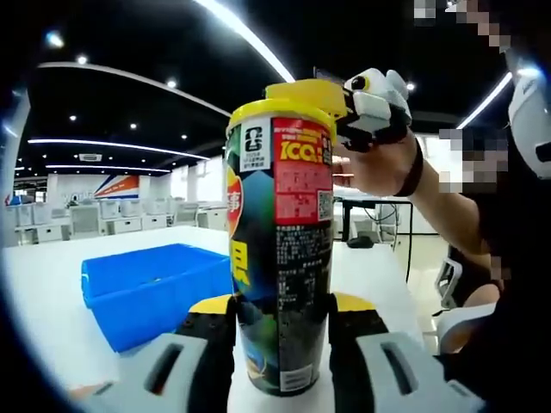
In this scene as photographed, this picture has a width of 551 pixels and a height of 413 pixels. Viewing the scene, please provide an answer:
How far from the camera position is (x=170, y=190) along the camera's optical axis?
571.6cm

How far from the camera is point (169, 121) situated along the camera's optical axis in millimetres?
3225

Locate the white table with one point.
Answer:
(52, 292)

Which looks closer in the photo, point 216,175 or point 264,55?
point 264,55

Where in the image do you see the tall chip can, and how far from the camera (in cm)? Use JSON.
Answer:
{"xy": [280, 249], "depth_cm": 7.9}

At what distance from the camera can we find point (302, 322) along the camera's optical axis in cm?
8.1

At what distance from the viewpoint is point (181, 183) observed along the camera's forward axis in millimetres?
5683

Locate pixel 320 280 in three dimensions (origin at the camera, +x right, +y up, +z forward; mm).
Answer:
(20, -36, 86)

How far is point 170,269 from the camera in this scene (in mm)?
303

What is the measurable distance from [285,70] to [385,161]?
2346 millimetres

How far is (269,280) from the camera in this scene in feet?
0.261

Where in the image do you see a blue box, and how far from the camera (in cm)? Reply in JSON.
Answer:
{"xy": [151, 288], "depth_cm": 14.2}

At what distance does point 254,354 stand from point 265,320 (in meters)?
0.033

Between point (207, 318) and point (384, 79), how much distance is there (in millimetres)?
254

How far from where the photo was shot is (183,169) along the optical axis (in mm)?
5677

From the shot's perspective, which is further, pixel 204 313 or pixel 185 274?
pixel 185 274

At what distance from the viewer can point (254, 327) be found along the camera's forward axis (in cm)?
8.2

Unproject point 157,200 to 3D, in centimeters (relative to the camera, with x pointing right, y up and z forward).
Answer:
(-173.4, 13.0, 211.0)

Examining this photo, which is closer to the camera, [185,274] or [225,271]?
[185,274]

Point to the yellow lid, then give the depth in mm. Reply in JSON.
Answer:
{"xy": [258, 107], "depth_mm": 78}

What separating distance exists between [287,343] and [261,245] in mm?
58
